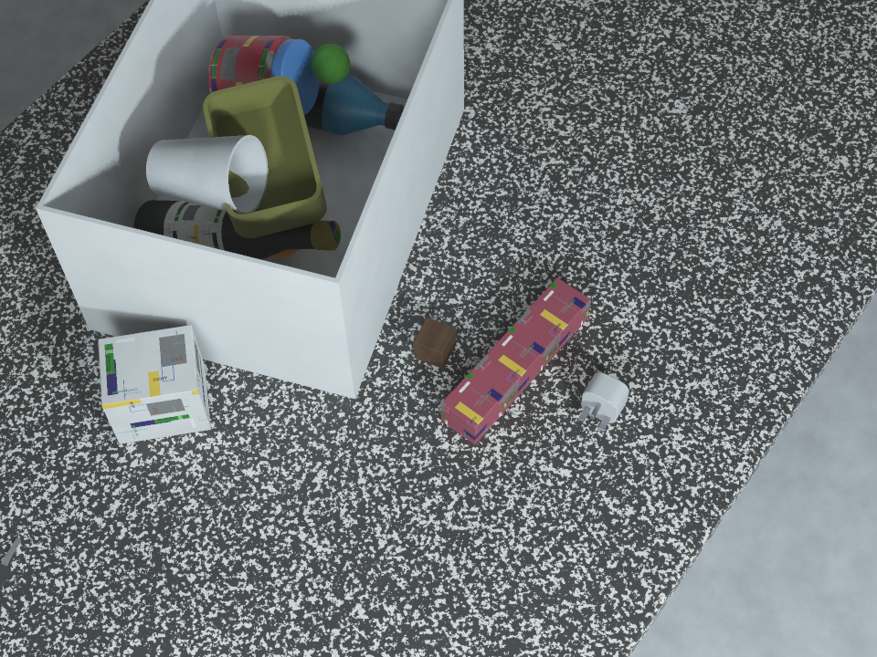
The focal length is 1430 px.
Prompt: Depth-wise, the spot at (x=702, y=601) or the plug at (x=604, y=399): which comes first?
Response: plug at (x=604, y=399)

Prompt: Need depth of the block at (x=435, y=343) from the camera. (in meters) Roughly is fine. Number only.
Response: 1.5

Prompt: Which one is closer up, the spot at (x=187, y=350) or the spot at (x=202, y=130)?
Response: spot at (x=187, y=350)

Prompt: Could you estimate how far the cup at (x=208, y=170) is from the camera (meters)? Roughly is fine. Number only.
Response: 1.4

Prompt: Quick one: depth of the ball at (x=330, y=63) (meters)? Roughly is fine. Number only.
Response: 1.5

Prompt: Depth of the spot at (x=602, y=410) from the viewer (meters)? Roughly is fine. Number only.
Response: 1.4

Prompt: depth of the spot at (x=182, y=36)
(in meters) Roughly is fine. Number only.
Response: 1.6

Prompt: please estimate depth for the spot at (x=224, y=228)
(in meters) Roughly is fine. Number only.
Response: 1.5

